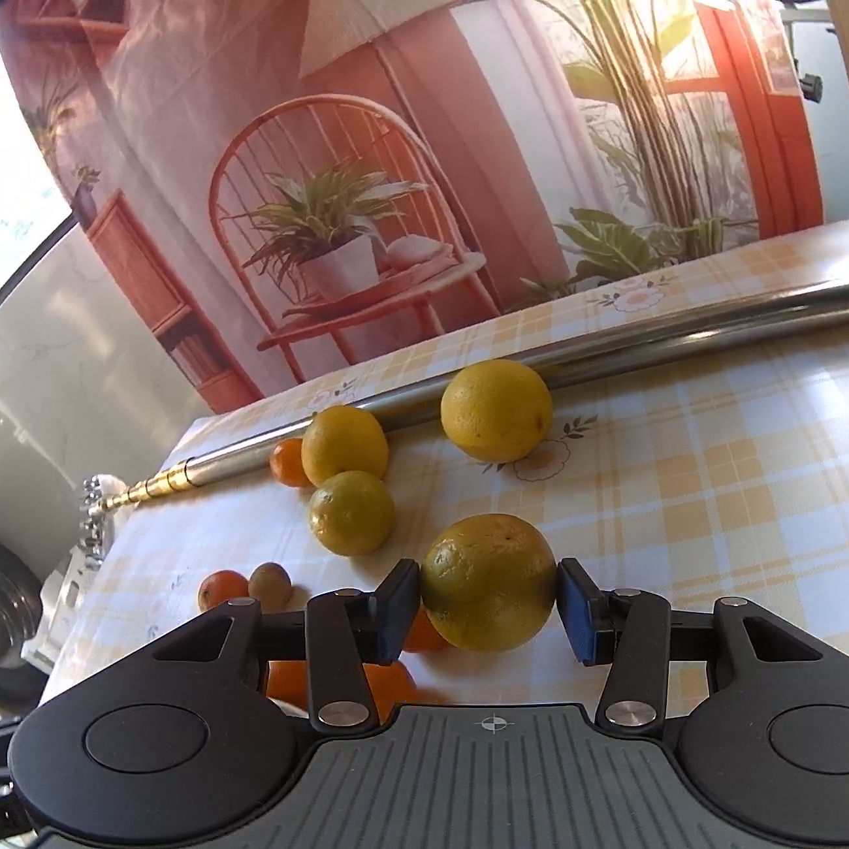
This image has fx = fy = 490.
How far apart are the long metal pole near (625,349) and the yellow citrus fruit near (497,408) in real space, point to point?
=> Taking depth into account, the long metal pole near (625,349) and the yellow citrus fruit near (497,408) are 3.4 inches apart.
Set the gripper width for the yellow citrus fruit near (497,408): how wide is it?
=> The yellow citrus fruit near (497,408) has a width of 2.3 inches.
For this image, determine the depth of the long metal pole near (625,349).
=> The long metal pole near (625,349) appears at a camera distance of 10.3 inches.
